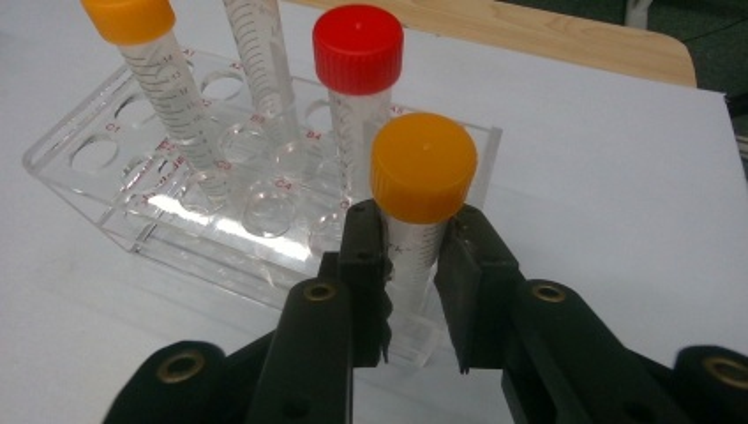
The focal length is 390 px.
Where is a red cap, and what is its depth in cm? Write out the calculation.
Location: (357, 36)
Edge pixels: (314, 50), (401, 50)
Span in the image = 401 - 314 = 87 px
Actual span ≈ 1.9 cm
Distance = focal length * actual span / span in the image = 390 * 1.9 / 87 = 8.5 cm
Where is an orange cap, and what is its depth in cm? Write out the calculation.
Location: (424, 154)
Edge pixels: (424, 113), (424, 223)
Span in the image = 223 - 113 = 110 px
Actual span ≈ 1.8 cm
Distance = focal length * actual span / span in the image = 390 * 1.8 / 110 = 6.4 cm
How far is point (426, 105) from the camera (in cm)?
25.2
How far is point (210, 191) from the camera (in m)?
0.130
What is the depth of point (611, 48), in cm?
31.6
